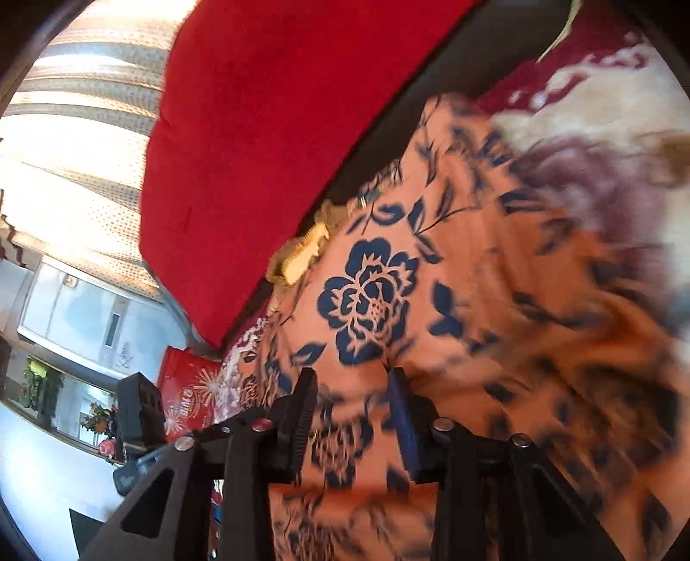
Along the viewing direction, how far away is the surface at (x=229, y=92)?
0.295 m
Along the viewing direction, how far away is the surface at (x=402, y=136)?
0.262 m
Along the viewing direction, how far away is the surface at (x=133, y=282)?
1.155 m
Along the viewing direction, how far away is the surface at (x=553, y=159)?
0.105 m
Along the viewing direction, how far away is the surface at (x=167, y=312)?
1.283 m
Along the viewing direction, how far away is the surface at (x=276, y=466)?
0.065 m
